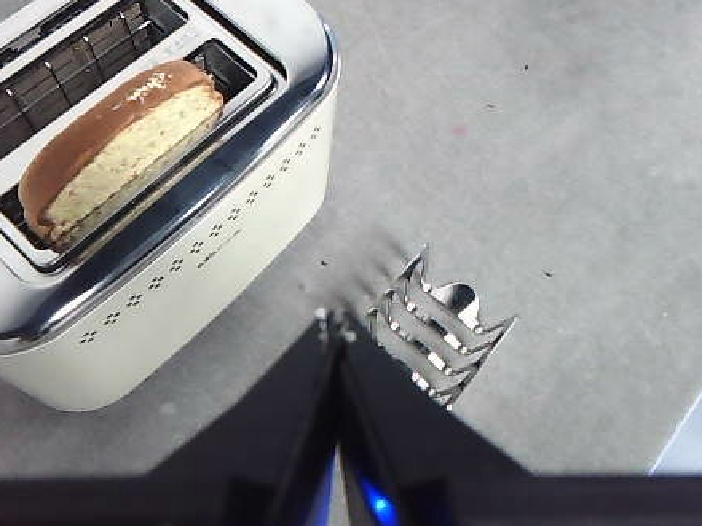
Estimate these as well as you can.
- To move the toaster away from the middle of the image, do I slide it right or left?
(A) left
(B) right
- (A)
- If the camera turned away from the toaster by mistake, from which edge of the view would the toaster leave, right or left?
(A) right
(B) left
- (B)
